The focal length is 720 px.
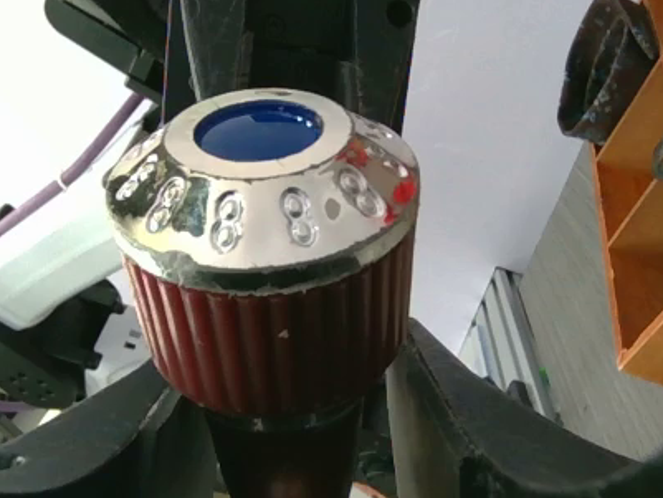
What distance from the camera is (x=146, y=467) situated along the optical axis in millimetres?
80

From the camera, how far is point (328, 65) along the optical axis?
21.0 cm

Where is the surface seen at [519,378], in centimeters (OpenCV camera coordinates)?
(17.0, 11.7, 65.1)

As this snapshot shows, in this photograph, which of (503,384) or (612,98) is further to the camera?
(503,384)

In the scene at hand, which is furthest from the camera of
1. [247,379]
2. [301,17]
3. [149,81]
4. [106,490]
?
[149,81]

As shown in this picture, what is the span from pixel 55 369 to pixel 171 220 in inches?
17.63

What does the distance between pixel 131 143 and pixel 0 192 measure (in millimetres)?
529

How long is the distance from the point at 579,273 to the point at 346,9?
43.4 centimetres

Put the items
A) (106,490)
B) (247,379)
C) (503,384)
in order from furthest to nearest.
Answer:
(503,384)
(247,379)
(106,490)

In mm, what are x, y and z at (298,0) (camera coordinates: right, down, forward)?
(-10, -71, 205)

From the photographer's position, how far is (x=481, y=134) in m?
0.764

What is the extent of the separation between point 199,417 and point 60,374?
421mm

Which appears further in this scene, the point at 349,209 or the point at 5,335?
the point at 5,335

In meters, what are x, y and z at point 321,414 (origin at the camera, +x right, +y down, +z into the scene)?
(-0.001, 0.022, 0.097)

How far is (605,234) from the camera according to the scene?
1.418 feet

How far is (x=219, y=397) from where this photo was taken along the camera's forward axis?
92 mm

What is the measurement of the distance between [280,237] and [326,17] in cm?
14.5

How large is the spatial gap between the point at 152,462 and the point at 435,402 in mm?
37

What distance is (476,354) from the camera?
0.798 m

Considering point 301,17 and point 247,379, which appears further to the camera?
point 301,17

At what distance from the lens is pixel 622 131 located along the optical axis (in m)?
0.458

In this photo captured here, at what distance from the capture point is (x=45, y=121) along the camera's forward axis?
78.6cm

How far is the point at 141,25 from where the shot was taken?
0.932ft
